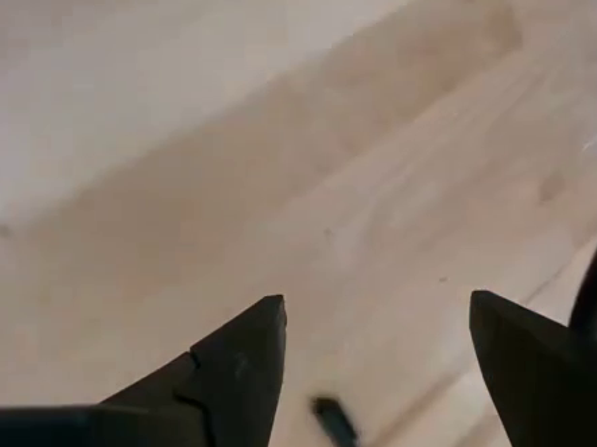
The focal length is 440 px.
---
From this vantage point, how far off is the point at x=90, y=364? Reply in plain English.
The estimated depth of the point at x=90, y=364 from the camera is 17.4 cm.
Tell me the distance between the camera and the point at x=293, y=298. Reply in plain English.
Looking through the camera, the point at x=293, y=298 is about 20.2 cm away.
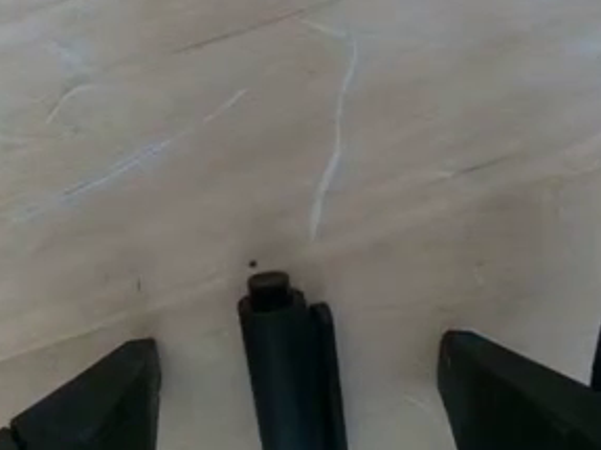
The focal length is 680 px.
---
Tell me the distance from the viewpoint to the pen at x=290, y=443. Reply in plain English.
Relative to the camera, the pen at x=290, y=443 sits at a depth of 9.7 cm.
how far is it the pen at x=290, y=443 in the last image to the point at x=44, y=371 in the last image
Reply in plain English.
Going straight from the pen at x=290, y=443 in the last image to the point at x=44, y=371 in the last image covers 3.7 cm.
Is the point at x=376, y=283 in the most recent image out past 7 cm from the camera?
Yes
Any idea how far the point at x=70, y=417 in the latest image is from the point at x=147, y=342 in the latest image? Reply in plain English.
From the point at x=70, y=417 in the latest image to the point at x=147, y=342 in the latest image it is 2.3 cm.
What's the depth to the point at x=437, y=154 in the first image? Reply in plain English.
The point at x=437, y=154 in the first image appears at a camera distance of 22.1 cm.
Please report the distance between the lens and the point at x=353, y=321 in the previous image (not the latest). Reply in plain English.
The range from the camera to the point at x=353, y=321 in the previous image (not the latest) is 21.6 cm.
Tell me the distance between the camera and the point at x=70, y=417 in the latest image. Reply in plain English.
Seen from the camera, the point at x=70, y=417 in the latest image lies at a depth of 7.4 cm.
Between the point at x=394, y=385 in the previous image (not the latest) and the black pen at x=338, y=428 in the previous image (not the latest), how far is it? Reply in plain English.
The black pen at x=338, y=428 in the previous image (not the latest) and the point at x=394, y=385 in the previous image (not the latest) are 3.7 cm apart.
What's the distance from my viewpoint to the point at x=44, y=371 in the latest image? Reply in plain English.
The distance from the camera to the point at x=44, y=371 in the latest image is 9.5 cm.
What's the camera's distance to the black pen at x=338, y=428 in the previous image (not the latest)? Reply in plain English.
The range from the camera to the black pen at x=338, y=428 in the previous image (not the latest) is 21.9 cm.
